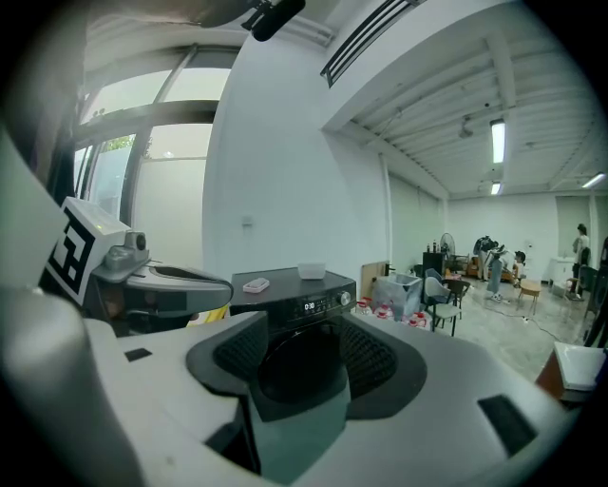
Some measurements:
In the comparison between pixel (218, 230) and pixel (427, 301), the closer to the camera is pixel (218, 230).
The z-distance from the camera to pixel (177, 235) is 108 centimetres.
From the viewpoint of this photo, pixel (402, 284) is 134 centimetres away.
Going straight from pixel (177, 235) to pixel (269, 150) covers 118 centimetres.
